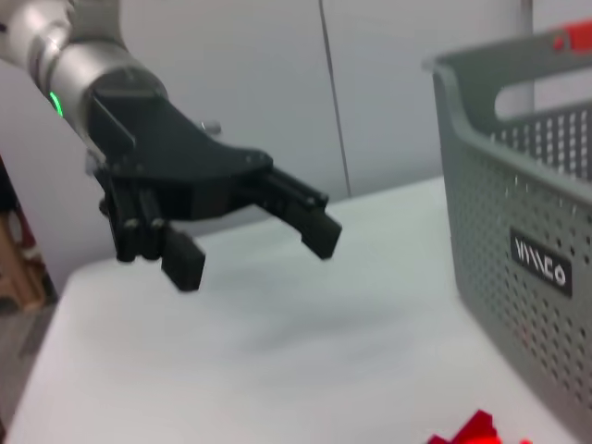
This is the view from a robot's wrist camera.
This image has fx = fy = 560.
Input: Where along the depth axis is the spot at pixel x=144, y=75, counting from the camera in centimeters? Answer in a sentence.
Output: I'd say 35.5 cm.
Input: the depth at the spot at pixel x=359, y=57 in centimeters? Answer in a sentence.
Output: It's about 68.3 cm away.
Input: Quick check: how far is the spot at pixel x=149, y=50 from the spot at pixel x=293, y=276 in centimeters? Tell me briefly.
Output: Roughly 31.3 cm.
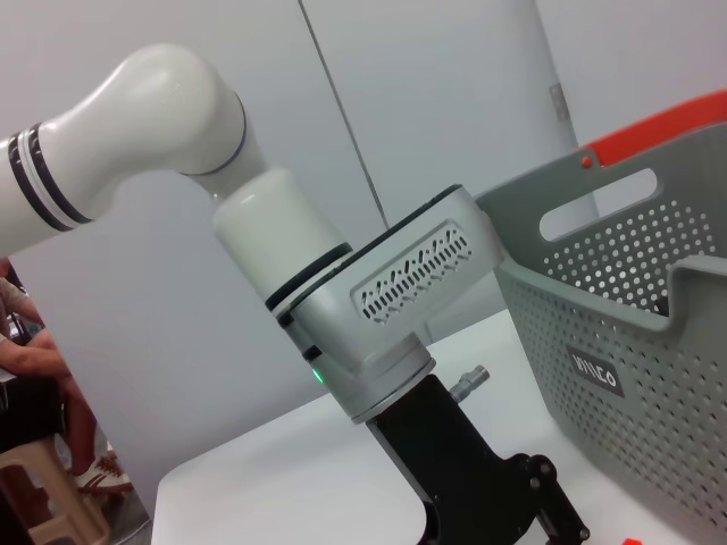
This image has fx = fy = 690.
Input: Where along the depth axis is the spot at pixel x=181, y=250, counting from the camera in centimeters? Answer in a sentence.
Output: I'd say 78.2 cm.
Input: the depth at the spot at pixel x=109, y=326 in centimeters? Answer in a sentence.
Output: It's about 78.7 cm away.
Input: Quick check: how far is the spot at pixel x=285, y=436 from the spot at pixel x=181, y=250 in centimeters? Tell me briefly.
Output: Roughly 24.0 cm.
